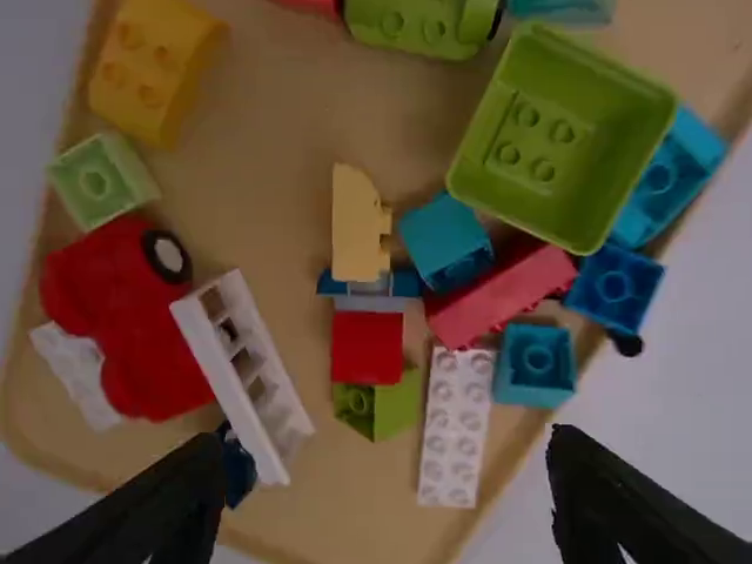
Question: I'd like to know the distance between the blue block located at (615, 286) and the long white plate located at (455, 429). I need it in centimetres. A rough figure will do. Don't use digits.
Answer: Eleven centimetres.

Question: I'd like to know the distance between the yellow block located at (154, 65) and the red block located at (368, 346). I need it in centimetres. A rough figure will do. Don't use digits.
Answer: Fifteen centimetres.

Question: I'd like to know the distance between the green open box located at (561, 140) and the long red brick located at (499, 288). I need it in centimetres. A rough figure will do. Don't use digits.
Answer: Six centimetres.

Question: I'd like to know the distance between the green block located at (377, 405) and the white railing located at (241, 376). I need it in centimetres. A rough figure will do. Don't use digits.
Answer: Seven centimetres.

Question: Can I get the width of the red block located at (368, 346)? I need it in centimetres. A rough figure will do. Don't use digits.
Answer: Three centimetres.

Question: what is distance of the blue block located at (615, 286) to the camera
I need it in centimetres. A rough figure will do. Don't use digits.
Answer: Twenty centimetres.

